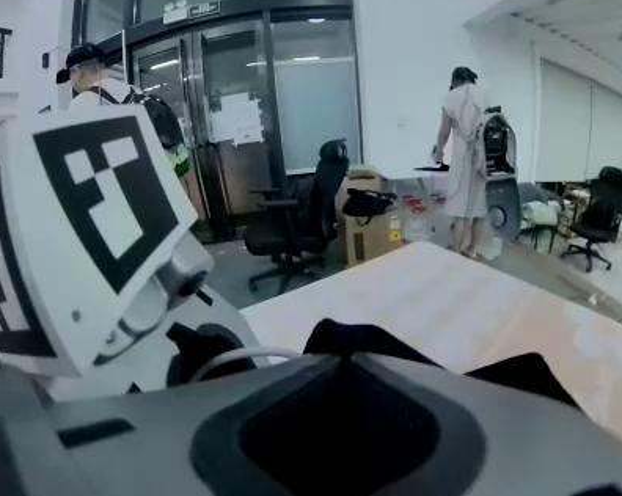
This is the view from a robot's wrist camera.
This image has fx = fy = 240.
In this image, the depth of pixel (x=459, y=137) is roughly 1.4 meters.
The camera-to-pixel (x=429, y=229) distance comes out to 1.8 meters.
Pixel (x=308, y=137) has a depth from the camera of 2.5 meters.
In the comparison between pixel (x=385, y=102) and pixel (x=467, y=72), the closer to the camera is pixel (x=467, y=72).
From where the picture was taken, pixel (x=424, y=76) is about 1.9 meters away.
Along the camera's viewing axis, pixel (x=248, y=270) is 2.2 meters out.
